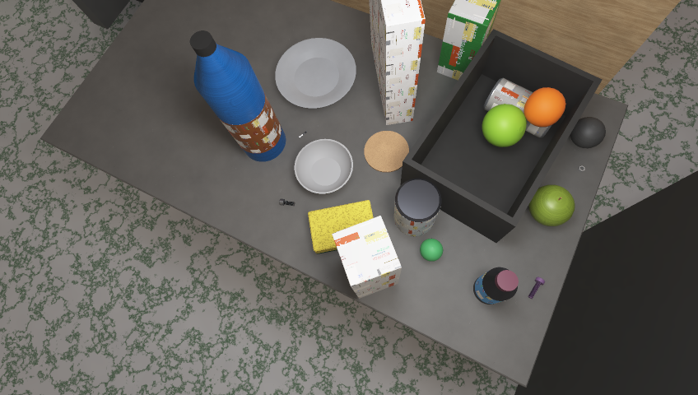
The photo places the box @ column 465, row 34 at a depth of 74.0cm.
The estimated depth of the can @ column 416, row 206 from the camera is 67.8cm.
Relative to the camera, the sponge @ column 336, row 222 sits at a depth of 76.5cm.
